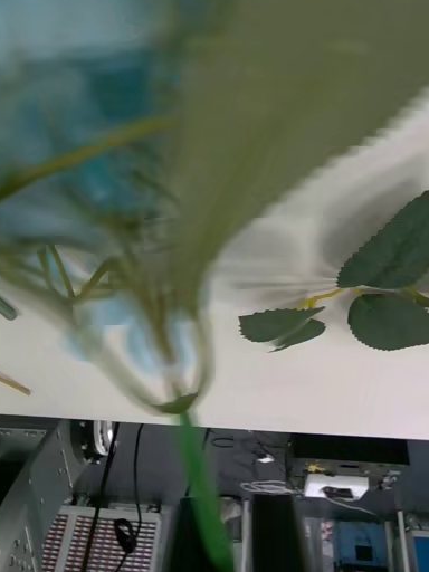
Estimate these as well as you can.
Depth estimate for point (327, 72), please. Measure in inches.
The depth is 4.2 inches.
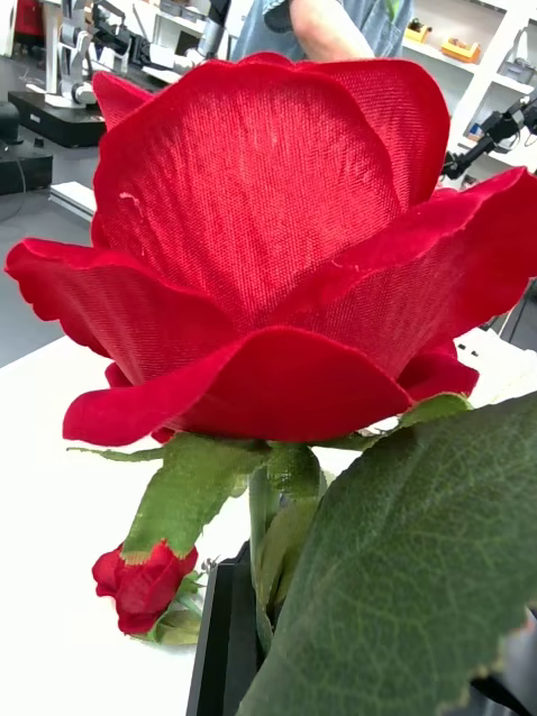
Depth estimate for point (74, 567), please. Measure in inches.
The depth is 14.5 inches.
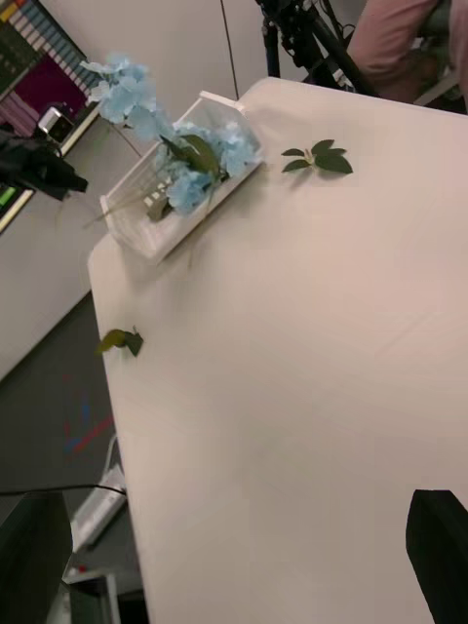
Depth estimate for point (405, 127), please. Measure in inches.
The depth is 23.9 inches.
